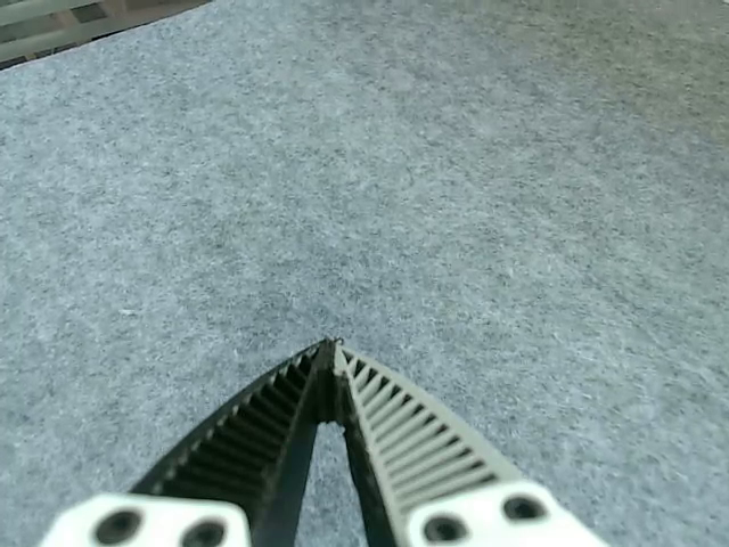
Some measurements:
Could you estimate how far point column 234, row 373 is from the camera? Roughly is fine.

Around 20cm

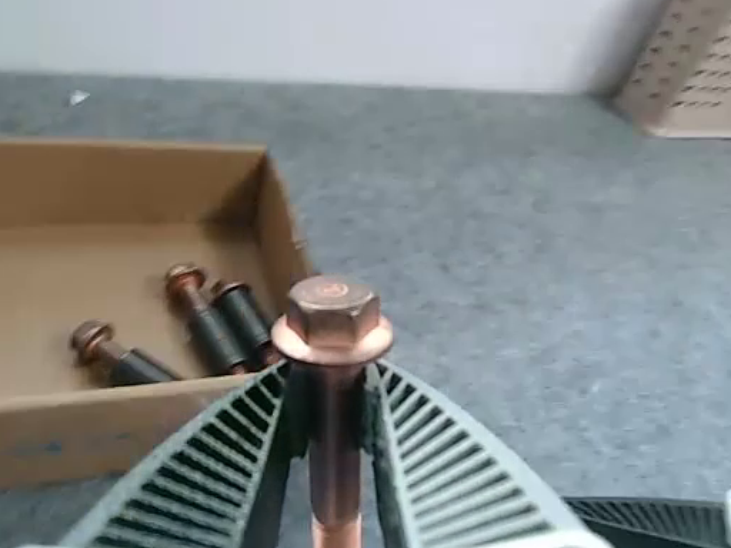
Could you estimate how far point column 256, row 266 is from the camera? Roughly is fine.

Around 35cm

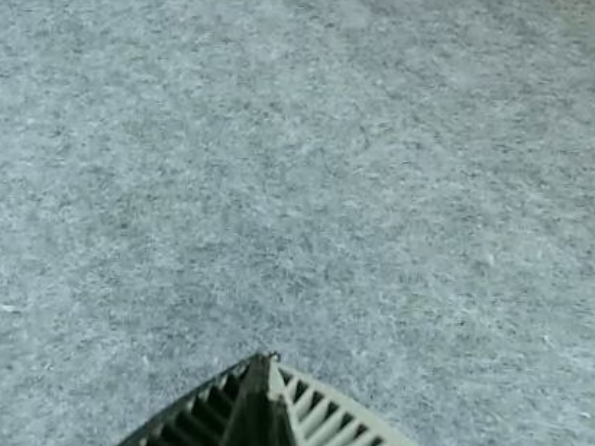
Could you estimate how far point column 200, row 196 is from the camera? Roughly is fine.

Around 25cm

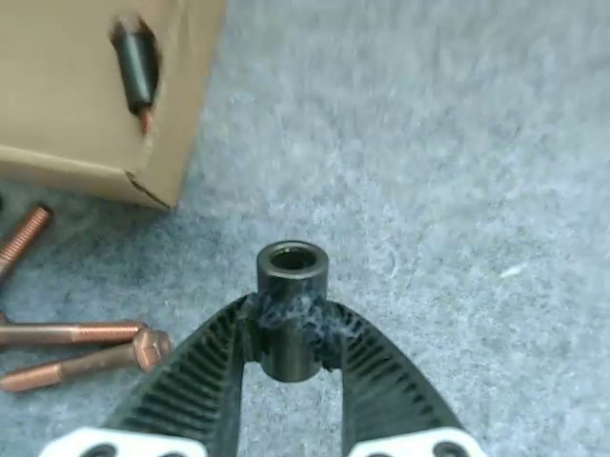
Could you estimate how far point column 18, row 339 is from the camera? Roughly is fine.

Around 19cm

